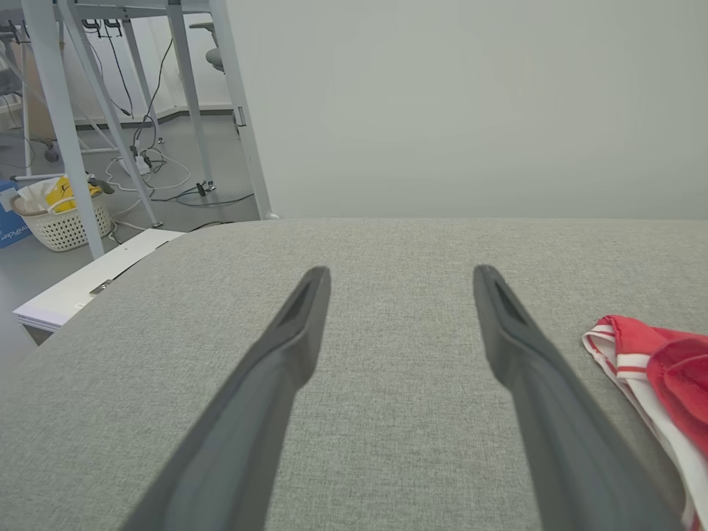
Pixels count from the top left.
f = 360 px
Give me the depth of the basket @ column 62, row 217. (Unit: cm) It's about 127.0 centimeters away.
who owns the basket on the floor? i can't tell who owns it from a photo.
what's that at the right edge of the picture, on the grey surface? a red and white piece of cloth
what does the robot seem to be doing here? probably handling or folding some cloth
